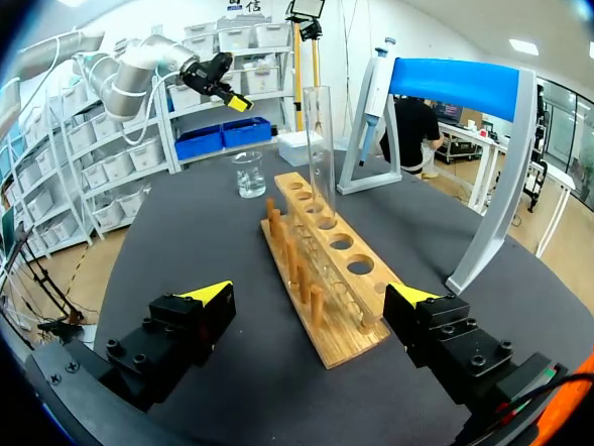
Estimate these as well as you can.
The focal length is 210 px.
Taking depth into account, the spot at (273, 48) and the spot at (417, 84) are 1.71 m apart.
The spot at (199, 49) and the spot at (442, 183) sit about 2.85 m from each other.
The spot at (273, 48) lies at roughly 1.33 m from the camera.
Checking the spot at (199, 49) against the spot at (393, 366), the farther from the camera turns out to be the spot at (199, 49).
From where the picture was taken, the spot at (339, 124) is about 2.44 m away.
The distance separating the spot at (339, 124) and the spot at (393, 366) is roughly 2.71 m.
